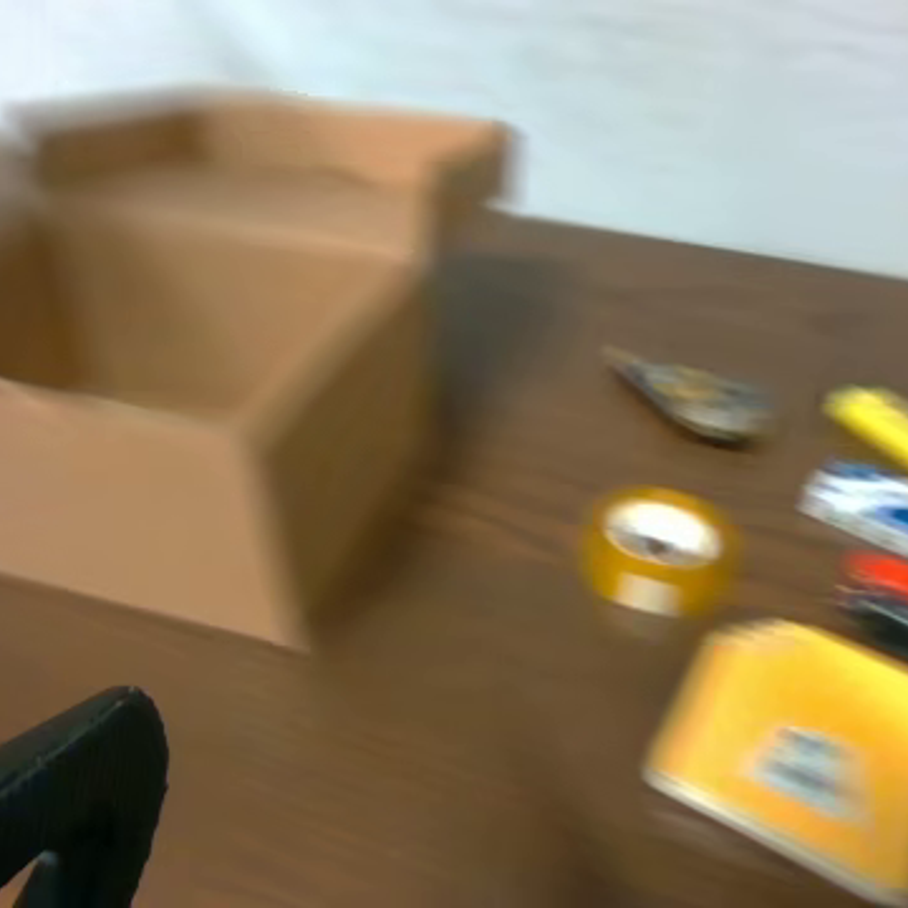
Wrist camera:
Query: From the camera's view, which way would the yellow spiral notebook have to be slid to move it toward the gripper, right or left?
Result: Left.
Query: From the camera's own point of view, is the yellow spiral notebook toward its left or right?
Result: Right.
